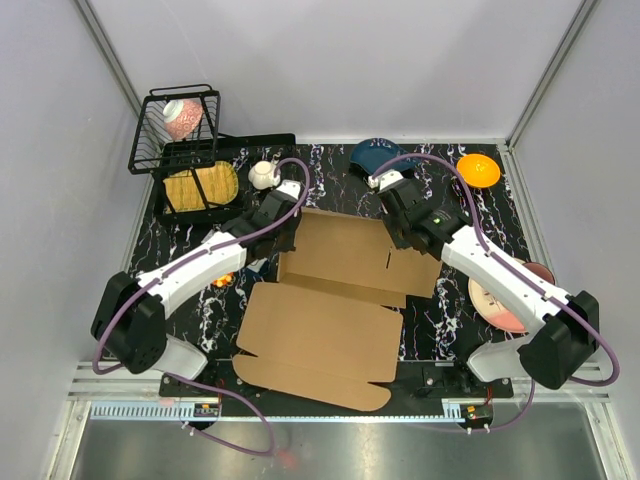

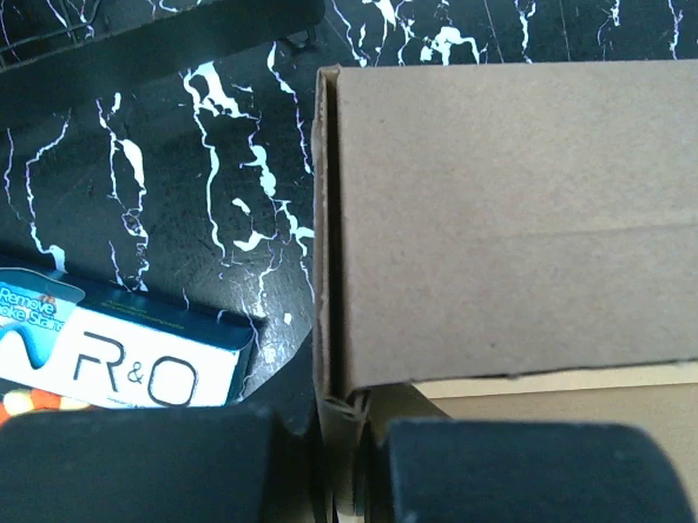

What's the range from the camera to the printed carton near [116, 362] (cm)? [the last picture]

22.4 cm

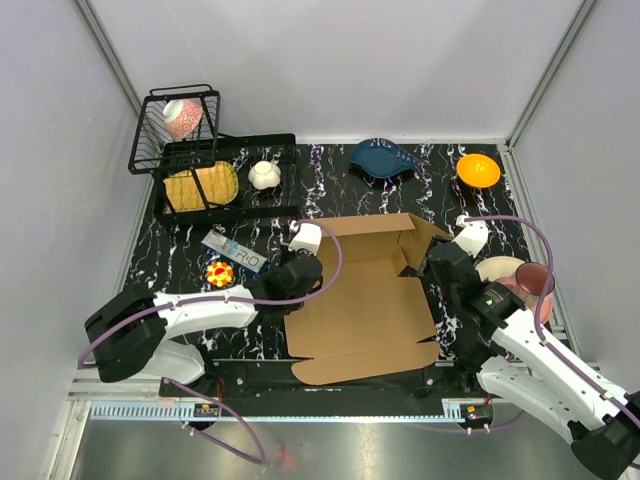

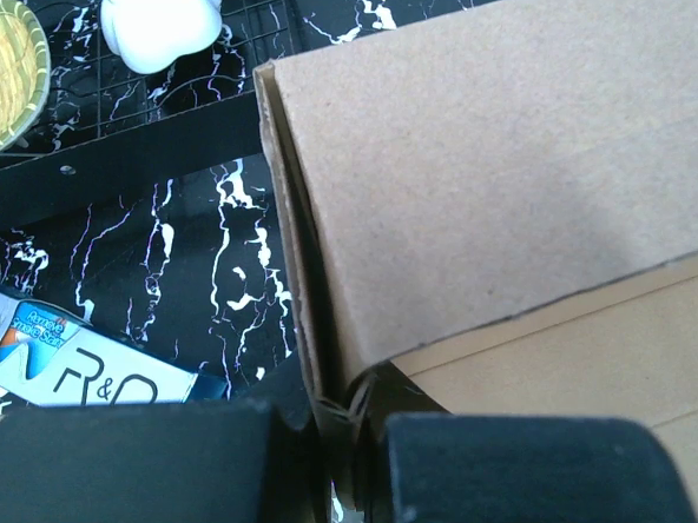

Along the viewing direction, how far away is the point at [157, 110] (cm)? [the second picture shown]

25.2 cm

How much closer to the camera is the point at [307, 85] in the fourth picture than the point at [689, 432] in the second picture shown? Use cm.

11.3 cm

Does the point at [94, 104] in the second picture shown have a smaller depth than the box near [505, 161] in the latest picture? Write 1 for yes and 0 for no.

0

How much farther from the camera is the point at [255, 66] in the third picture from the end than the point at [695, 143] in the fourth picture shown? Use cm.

16.6 cm

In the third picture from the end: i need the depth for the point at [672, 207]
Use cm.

7.2 cm

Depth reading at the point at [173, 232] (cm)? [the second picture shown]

25.8 cm

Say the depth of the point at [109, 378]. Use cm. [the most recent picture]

24.3 cm

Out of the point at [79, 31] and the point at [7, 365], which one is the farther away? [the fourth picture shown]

The point at [79, 31]

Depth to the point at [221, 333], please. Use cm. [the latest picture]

28.4 cm

